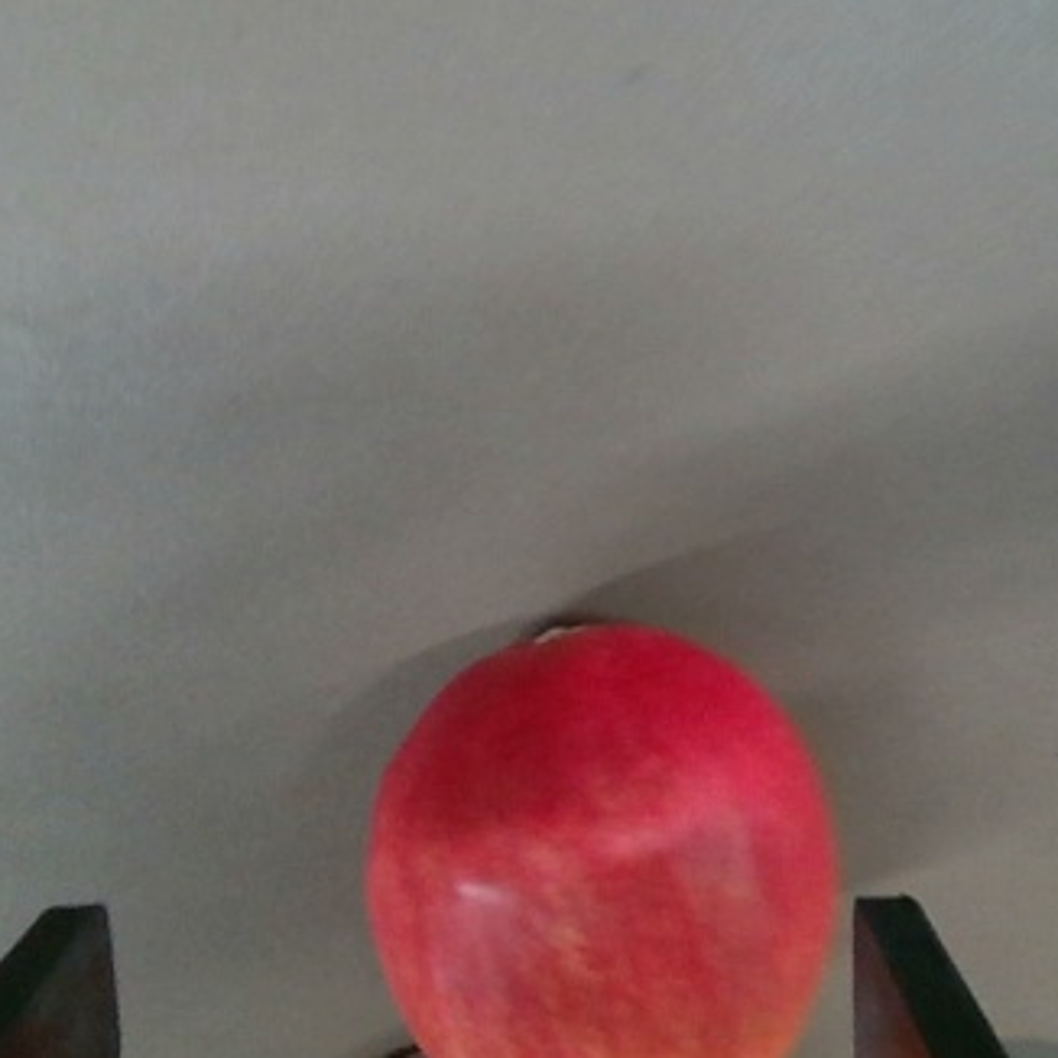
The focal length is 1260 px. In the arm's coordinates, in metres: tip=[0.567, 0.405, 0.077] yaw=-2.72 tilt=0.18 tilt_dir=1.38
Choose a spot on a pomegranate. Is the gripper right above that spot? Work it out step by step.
Pomegranate: pixel (602, 877)
Where the gripper would land: (503, 860)
Offset right in the picture ~ 0.013 m
Offset up in the picture ~ -0.002 m
Picture right, in the arm's axes = (cos(yaw), sin(yaw)) = (cos(-2.72), sin(-2.72)) = (-0.912, -0.409)
Picture up, in the arm's axes = (-sin(yaw), cos(yaw)) = (0.409, -0.912)
Move = offset right * picture right + offset up * picture up = 0.013 * (-0.912, -0.409) + (-0.002) * (0.409, -0.912) = (-0.013, -0.003) m
Target = tip + move = (0.567, 0.405) + (-0.013, -0.003) = (0.554, 0.402) m
Length of the move = sqrt((-0.013)**2 + (-0.003)**2) = 0.013 m
Lined up (within 0.02 m)? 0.013 < 0.02, so yes
